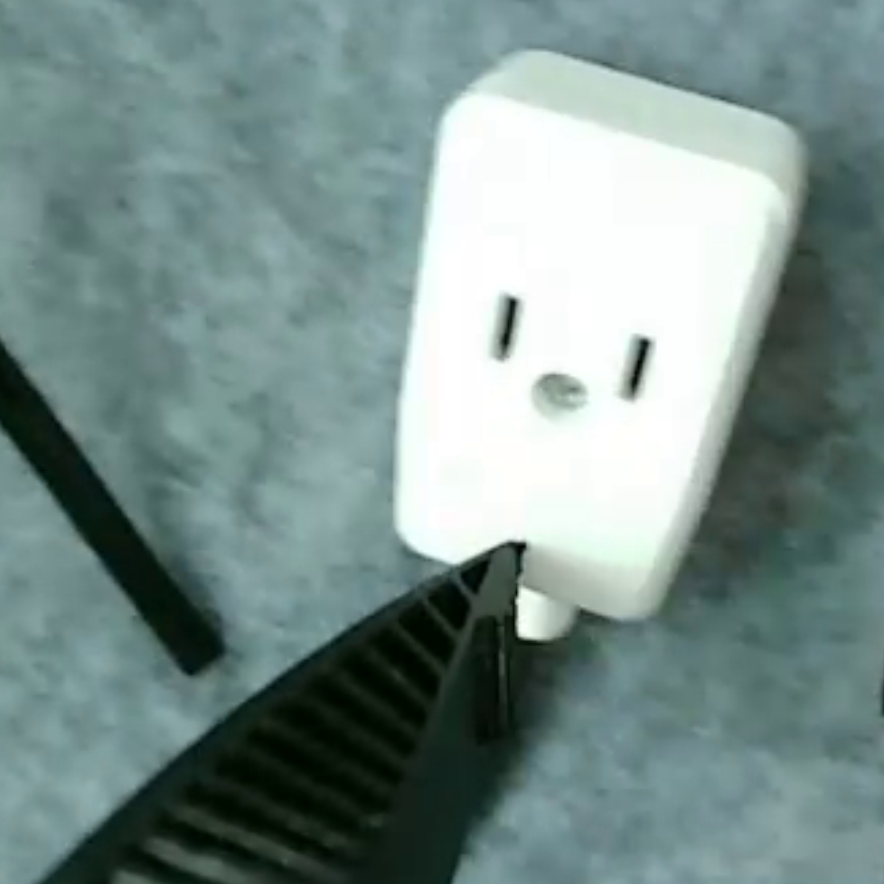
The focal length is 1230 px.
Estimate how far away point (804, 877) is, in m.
0.159
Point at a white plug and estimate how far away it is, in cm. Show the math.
Position in the image: (614, 210)
Edges: (513, 539), (645, 83)
Size in pixels = √((645 - 513)² + (539 - 83)²) = 475 px
Physical size ≈ 5.0 cm
Distance from the camera = focal length × physical size / size in pixels = 1230 × 5.0 / 475 = 12.9 cm
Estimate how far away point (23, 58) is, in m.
0.133
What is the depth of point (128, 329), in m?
0.143
